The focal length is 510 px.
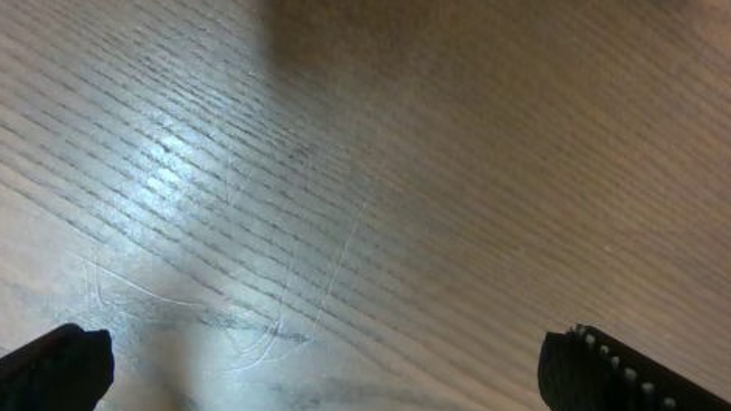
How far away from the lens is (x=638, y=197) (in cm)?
20.8

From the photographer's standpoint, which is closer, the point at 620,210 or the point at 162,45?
the point at 162,45

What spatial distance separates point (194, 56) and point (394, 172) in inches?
3.30

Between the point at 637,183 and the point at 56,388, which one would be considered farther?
the point at 637,183

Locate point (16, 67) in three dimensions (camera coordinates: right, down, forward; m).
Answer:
(-0.120, -0.047, 0.162)

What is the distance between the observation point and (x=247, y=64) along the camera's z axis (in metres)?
0.170

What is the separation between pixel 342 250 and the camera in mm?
205

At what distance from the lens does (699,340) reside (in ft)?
0.797

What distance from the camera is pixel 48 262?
0.193 meters

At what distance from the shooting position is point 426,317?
22.2 cm

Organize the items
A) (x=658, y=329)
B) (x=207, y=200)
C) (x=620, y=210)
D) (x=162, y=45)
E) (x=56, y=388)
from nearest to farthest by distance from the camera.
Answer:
(x=56, y=388), (x=162, y=45), (x=207, y=200), (x=620, y=210), (x=658, y=329)

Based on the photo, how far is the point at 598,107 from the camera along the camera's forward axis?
0.625 feet

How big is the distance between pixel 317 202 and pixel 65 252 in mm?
102

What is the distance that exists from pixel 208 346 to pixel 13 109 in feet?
0.399

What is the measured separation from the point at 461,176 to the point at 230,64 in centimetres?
9.5

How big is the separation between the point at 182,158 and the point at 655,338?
221 mm

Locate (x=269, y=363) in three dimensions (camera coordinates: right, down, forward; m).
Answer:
(-0.043, 0.070, 0.225)

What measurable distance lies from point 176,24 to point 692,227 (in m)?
0.217

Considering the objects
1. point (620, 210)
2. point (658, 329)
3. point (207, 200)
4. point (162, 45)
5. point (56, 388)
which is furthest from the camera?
point (658, 329)

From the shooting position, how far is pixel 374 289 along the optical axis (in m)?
0.214

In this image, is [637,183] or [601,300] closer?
[637,183]

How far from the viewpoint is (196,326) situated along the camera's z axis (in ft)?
0.698

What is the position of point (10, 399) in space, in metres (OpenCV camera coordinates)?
(-0.053, 0.029, 0.072)
